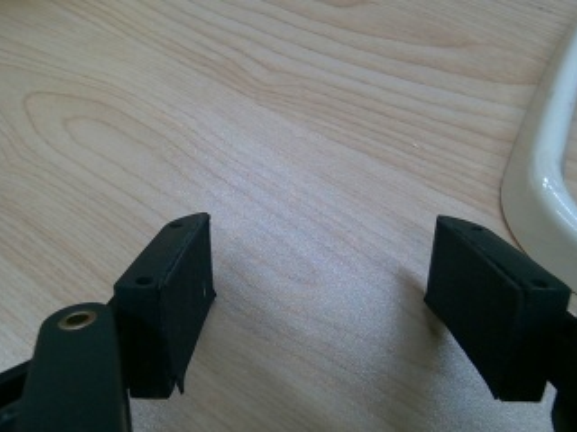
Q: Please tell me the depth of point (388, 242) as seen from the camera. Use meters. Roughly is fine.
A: 0.12
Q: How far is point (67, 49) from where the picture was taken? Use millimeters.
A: 158
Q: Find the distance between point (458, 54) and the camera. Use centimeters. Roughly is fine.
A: 16
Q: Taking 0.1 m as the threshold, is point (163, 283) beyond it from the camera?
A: No.
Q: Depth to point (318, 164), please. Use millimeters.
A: 130
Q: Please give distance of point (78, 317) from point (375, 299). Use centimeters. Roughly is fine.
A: 7
